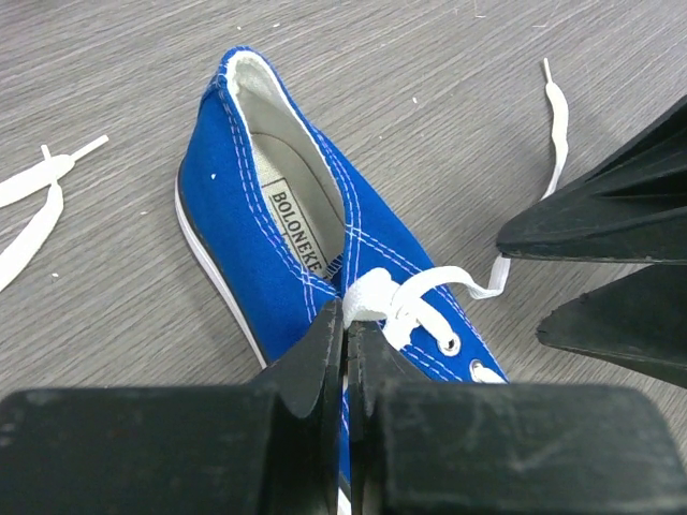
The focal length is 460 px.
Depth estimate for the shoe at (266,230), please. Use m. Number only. 0.169
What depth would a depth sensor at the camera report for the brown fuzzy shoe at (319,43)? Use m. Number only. Not in the image
